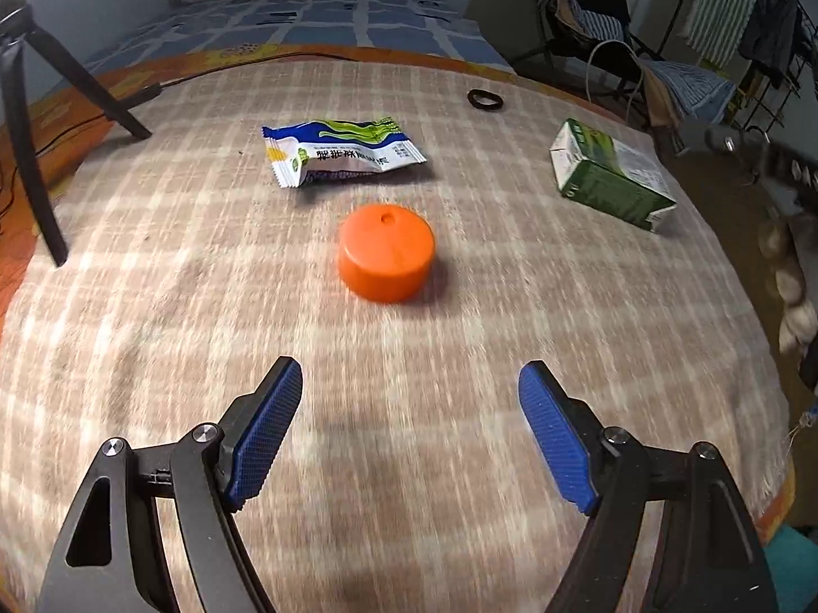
Does a 1.9 centimeters opening suffice to grasp the orange cap across its width? (Y/N) Answer: N
How far into the scene is the orange cap, counting from the camera? Use centimetres. Answer: around 15.7 centimeters
